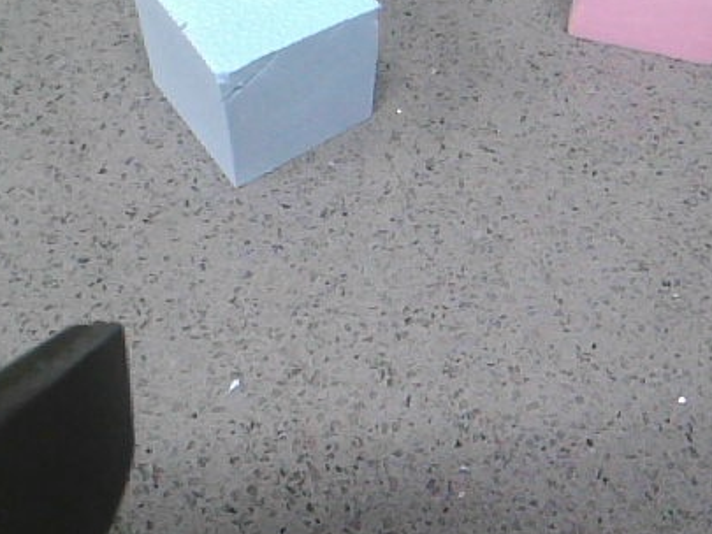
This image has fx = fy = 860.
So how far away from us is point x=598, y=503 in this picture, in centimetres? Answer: 26.2cm.
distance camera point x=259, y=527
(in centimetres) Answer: 25.6cm.
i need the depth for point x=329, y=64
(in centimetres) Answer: 28.5cm.
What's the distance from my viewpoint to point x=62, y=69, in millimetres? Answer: 332mm.
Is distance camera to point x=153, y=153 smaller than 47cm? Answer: Yes.
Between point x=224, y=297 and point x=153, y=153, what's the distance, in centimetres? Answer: 6.4cm.
